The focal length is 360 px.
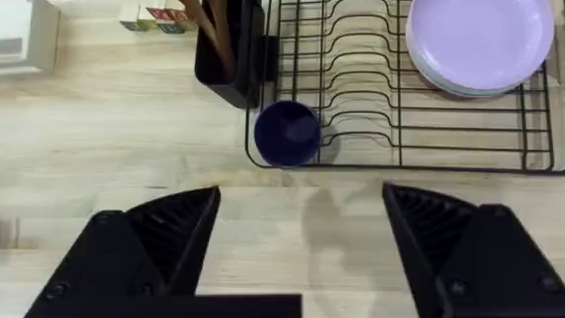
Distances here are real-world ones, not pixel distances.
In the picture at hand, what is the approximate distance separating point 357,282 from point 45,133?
1.706 feet

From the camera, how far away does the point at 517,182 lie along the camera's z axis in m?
0.467

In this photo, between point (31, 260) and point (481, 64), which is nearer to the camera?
point (481, 64)

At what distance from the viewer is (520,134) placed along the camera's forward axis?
475 millimetres

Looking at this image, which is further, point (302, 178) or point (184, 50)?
point (184, 50)

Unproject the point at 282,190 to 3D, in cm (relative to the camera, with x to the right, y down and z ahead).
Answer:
(0.0, 4.5, 50.9)

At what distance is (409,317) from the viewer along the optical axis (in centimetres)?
45.8

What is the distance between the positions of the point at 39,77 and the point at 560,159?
30.68 inches

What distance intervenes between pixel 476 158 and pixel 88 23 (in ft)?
2.066

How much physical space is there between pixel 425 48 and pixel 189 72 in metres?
0.342

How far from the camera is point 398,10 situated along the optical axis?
0.526 meters

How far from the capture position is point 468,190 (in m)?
0.474

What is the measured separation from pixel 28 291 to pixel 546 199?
2.386 ft

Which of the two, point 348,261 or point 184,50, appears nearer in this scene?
point 348,261

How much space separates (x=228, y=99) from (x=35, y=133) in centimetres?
33.8

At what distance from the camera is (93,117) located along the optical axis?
0.570 metres

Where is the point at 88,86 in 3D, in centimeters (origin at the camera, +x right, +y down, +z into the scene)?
(-30.4, -11.4, 58.1)

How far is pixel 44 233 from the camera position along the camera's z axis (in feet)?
1.793

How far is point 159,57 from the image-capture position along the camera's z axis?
573 millimetres

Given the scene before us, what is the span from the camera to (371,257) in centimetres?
47.7

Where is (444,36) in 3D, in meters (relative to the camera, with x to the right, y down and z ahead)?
(0.210, -0.159, 0.462)
